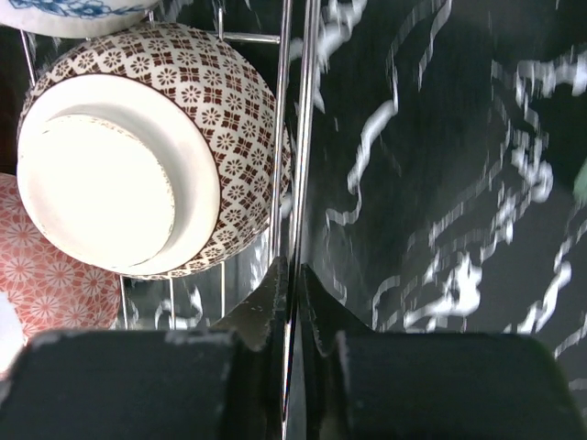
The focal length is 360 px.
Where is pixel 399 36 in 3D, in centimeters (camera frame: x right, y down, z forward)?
(5.1, -9.3, 17.6)

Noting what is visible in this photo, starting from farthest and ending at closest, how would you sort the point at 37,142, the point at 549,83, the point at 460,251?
1. the point at 460,251
2. the point at 549,83
3. the point at 37,142

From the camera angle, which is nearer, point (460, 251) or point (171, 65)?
point (171, 65)

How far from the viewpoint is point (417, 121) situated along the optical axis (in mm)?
190

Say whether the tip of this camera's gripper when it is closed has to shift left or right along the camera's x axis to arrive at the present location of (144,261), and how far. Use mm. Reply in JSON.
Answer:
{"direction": "left", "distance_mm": 52}

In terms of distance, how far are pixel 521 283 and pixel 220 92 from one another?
0.681ft

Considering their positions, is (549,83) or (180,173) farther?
(549,83)

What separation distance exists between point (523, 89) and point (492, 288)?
11.6cm

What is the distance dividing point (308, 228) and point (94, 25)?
0.460 feet

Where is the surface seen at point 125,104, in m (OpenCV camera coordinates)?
(-0.053, -0.037, 0.110)

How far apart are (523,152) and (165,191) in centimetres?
18.4

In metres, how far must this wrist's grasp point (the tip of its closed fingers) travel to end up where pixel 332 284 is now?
0.085

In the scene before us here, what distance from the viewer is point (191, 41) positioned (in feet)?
0.419

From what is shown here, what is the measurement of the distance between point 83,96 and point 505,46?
0.614ft

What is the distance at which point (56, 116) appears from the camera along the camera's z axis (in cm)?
10.8

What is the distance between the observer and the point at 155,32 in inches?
4.91

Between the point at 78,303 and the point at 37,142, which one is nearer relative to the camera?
the point at 37,142

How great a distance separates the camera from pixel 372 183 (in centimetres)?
20.3

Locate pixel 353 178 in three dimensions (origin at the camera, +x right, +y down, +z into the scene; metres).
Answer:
(0.032, -0.026, 0.203)

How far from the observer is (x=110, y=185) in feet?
0.369

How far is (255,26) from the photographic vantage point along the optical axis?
178mm

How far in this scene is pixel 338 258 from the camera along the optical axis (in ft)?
0.725

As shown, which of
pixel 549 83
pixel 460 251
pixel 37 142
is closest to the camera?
pixel 37 142

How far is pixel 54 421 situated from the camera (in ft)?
0.096

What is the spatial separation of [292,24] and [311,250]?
12.3 centimetres

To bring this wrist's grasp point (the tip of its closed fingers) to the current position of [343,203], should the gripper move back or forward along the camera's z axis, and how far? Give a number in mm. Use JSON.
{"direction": "forward", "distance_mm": 59}

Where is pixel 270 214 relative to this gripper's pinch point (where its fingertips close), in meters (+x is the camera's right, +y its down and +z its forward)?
(-0.010, -0.024, 0.013)
